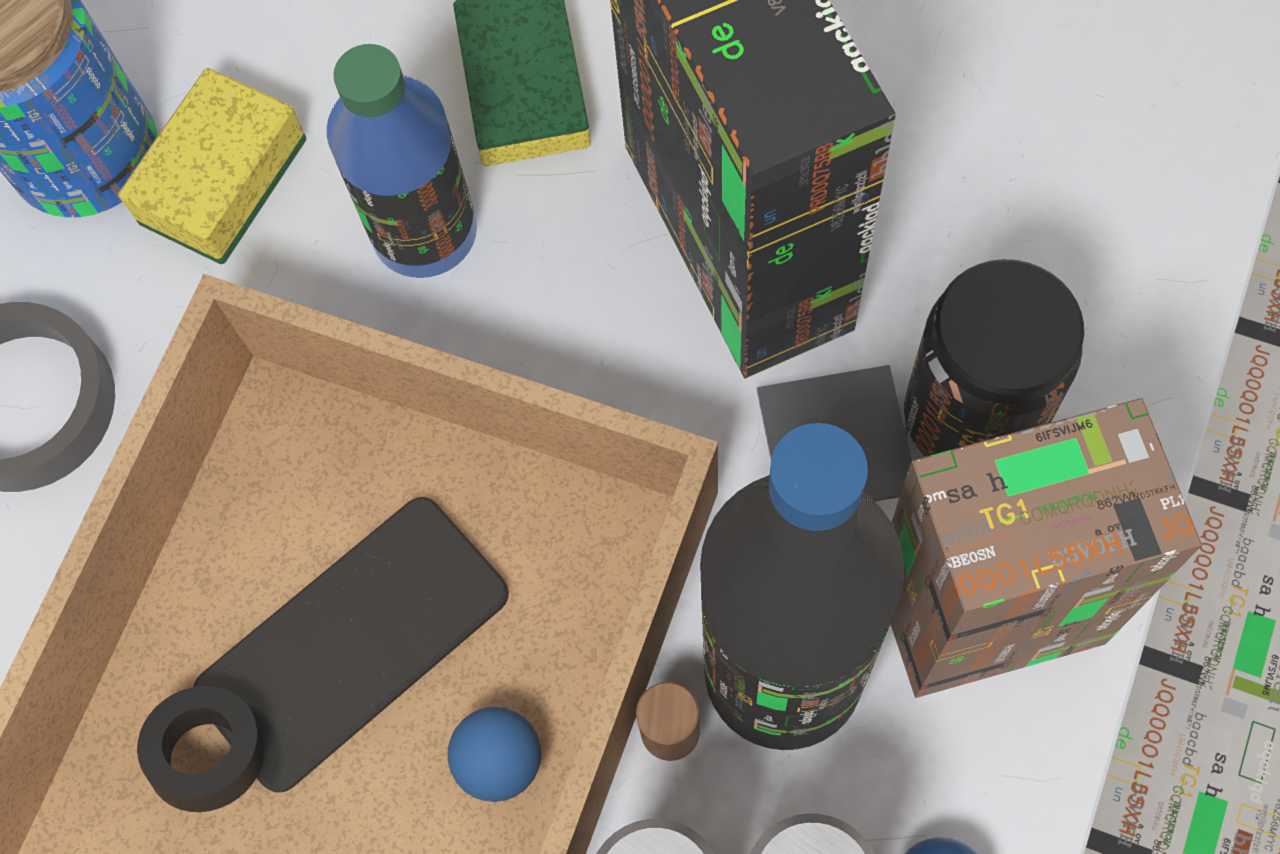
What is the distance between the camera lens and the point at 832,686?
66.0 centimetres

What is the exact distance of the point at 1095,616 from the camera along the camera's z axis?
0.72 metres

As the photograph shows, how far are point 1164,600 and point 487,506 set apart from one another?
1.04 metres

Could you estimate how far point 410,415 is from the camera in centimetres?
85.4

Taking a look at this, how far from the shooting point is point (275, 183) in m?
0.90

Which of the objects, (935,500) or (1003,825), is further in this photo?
(1003,825)

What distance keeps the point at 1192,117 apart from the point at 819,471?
0.48 m

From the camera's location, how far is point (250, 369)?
866 mm

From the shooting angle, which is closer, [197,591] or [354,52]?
[354,52]

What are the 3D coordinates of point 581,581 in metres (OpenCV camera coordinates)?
(-0.028, 0.075, 0.820)

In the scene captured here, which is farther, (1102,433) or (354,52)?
(354,52)

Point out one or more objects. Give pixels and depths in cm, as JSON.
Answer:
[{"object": "sponge", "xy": [213, 165], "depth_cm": 87.2}]

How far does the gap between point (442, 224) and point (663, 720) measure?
0.27 metres

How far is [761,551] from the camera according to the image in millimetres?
583

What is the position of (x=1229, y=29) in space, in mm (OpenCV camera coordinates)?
(319, -215, 913)

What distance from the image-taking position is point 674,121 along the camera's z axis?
75.1cm

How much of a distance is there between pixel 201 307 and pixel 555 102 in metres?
0.22

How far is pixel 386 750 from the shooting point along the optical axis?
2.612 feet
